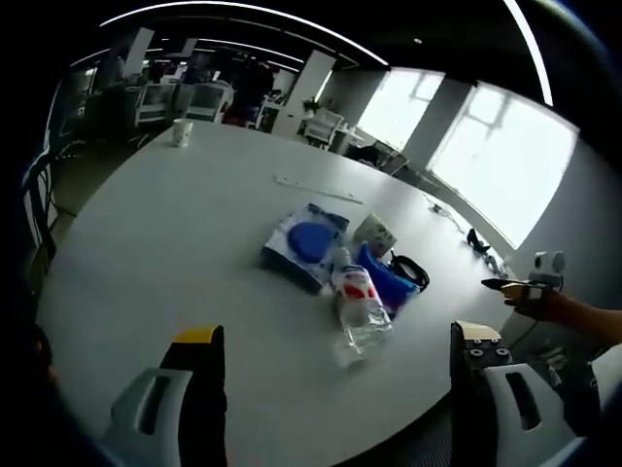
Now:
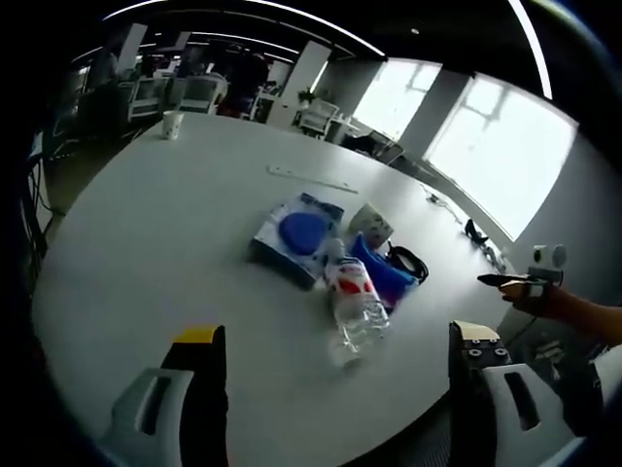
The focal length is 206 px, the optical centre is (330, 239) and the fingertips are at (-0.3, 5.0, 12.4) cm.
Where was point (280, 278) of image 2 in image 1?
[289, 284]
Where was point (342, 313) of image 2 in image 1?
[347, 316]
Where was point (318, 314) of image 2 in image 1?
[324, 317]
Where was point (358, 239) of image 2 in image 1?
[362, 248]
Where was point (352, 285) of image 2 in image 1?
[357, 291]
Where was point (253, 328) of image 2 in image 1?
[262, 329]
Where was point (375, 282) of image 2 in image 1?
[378, 288]
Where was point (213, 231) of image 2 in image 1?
[224, 238]
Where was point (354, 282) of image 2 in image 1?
[358, 288]
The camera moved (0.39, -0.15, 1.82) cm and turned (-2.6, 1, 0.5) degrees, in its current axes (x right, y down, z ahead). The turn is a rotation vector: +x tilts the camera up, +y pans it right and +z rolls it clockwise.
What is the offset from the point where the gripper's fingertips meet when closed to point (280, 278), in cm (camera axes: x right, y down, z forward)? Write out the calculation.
In image 1: (289, 284)
Lens distortion: small
Without the rotation = (289, 284) rotated by (2.6, -1, -0.5) degrees = (286, 275)
Disparity in x = 286 - 280 = 6 px, too small to triangulate
Depth ~ 27.0 cm
Right of the camera ~ -6.9 cm
Down from the camera ~ 5.2 cm
From the fingertips = (right, down, depth) - fingertips = (-6.9, 5.2, 27.0) - (-0.3, 5.0, 12.4) = (-6.6, 0.2, 14.6) cm
Would closing now pinch that exact spot? no
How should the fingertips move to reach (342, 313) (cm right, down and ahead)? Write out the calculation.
In image 1: (347, 316)
Lens distortion: small
Without the rotation = (347, 316) rotated by (2.6, -1, -0.5) degrees = (344, 305)
Disparity in y = 305 - 313 = -8 px, too small to triangulate
Depth ~ 23.5 cm
Right of the camera ~ 1.4 cm
Down from the camera ~ 8.7 cm
From the fingertips = (right, down, depth) - fingertips = (1.4, 8.7, 23.5) - (-0.3, 5.0, 12.4) = (1.7, 3.7, 11.1) cm
Would closing now pinch that exact spot? no
